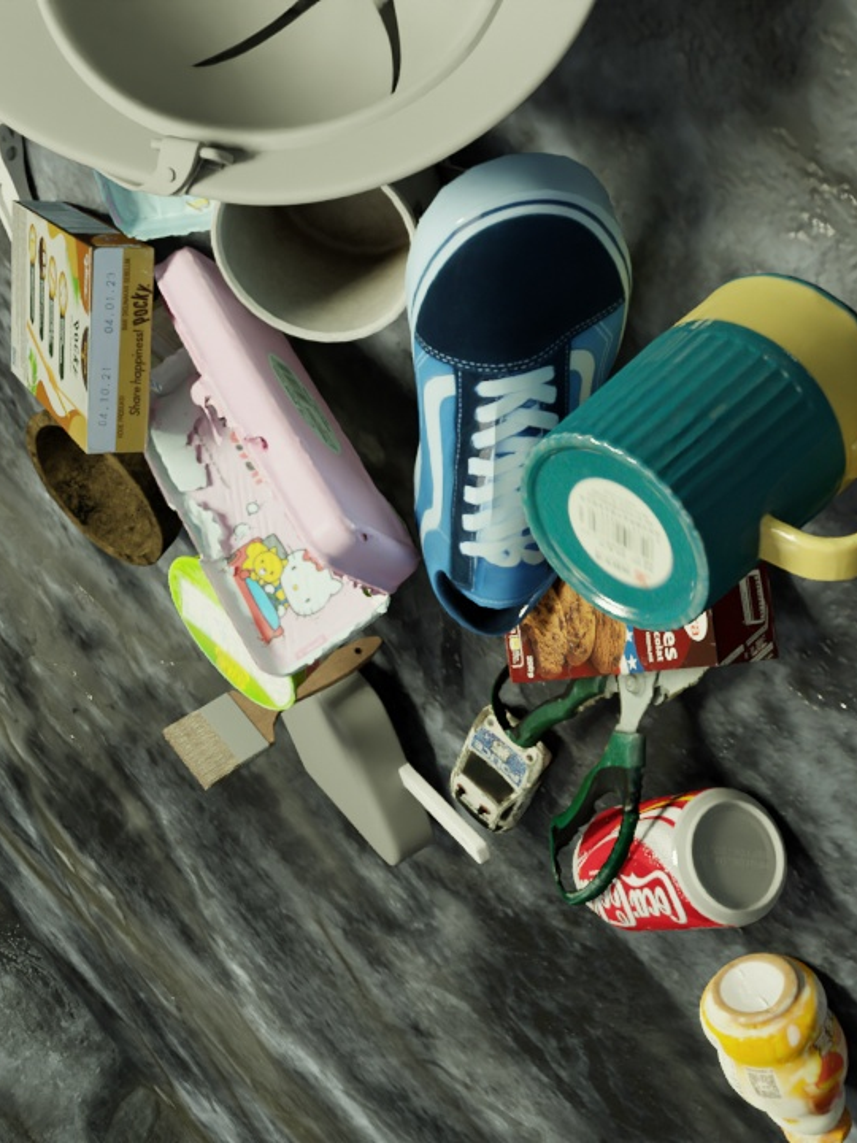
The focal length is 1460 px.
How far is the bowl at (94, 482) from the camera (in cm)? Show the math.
Edges: (35, 414), (159, 558)
Actual size ≈ 12.4 cm
Size in the image = √((159 − 35)² + (558 − 414)²) = 190 px
Distance from the camera = focal length × actual size ÷ size in the image = 1460 × 12.4 ÷ 190 = 95.3 cm
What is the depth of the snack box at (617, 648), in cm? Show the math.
Edges: (506, 636), (773, 615)
Actual size ≈ 11.6 cm
Size in the image = √((773 − 506)² + (636 − 615)²) = 268 px
Distance from the camera = focal length × actual size ÷ size in the image = 1460 × 11.6 ÷ 268 = 63.2 cm
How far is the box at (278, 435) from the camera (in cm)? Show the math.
Edges: (156, 272), (373, 620)
Actual size ≈ 19.8 cm
Size in the image = √((373 − 156)² + (620 − 272)²) = 410 px
Distance from the camera = focal length × actual size ÷ size in the image = 1460 × 19.8 ÷ 410 = 70.5 cm
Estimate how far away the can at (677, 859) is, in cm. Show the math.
Edges: (571, 864), (786, 855)
Actual size ≈ 10.5 cm
Size in the image = √((786 − 571)² + (864 − 855)²) = 215 px
Distance from the camera = focal length × actual size ÷ size in the image = 1460 × 10.5 ÷ 215 = 71.3 cm
